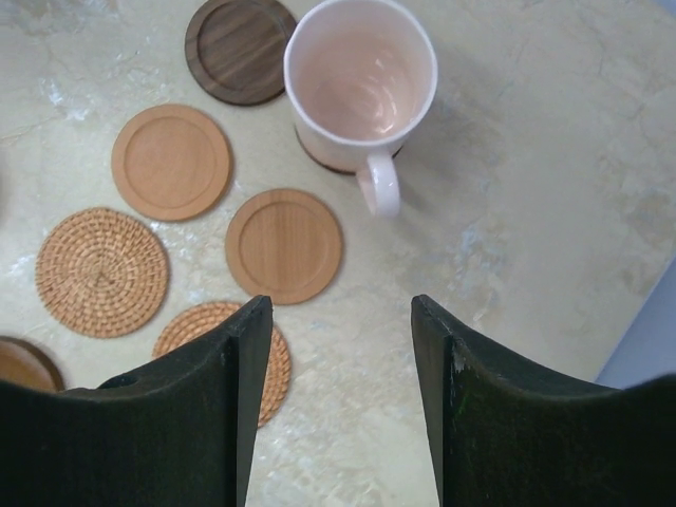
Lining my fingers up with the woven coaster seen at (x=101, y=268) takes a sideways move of 0.18 meters to the left.
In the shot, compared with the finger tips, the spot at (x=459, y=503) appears lower.
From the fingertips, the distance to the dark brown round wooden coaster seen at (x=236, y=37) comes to 0.27 meters.
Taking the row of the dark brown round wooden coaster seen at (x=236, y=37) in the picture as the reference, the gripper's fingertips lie below it.
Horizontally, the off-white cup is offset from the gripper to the right.
